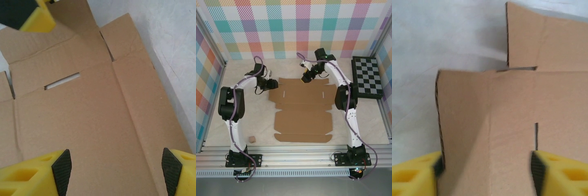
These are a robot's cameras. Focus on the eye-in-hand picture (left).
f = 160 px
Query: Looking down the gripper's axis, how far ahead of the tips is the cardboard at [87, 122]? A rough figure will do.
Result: ~108 millimeters.
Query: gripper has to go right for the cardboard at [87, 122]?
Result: No.
